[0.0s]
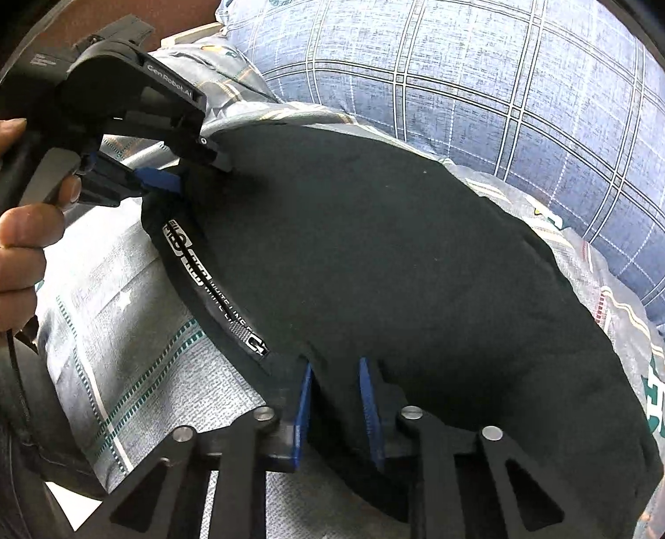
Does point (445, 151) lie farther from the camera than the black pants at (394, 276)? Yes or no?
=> Yes.
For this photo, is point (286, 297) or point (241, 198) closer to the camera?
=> Point (286, 297).
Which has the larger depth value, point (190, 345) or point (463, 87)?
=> Point (463, 87).
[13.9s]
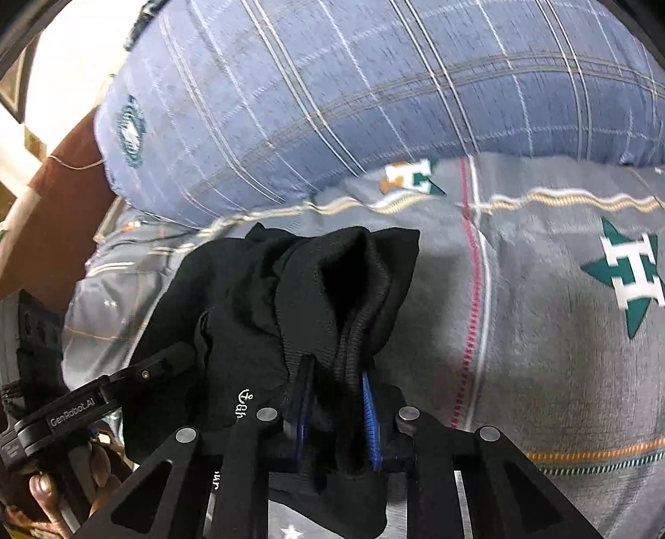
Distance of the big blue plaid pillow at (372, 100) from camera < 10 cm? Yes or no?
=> No.
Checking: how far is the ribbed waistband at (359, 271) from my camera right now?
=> Approx. 14.5 cm.
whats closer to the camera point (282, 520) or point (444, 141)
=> Point (282, 520).
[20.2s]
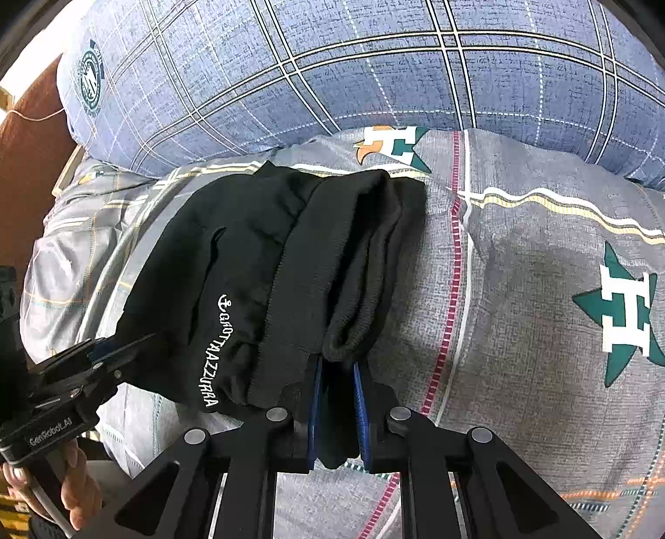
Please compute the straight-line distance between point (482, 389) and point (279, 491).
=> Approx. 15.8 cm.
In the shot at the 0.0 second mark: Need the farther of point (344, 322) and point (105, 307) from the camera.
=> Point (105, 307).
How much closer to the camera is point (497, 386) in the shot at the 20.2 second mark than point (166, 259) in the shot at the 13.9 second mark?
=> 40.4 cm.
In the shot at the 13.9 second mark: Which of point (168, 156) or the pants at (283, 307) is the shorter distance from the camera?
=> The pants at (283, 307).
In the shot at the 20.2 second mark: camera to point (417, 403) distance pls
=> Approx. 13.9 cm.
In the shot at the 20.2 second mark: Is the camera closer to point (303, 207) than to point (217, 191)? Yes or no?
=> Yes.
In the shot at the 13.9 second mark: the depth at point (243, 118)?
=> Approx. 33.0 cm.
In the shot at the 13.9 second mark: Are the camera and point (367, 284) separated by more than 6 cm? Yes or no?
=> Yes.
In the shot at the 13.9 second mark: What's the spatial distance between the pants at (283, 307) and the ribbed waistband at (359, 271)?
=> Approx. 4.7 cm.
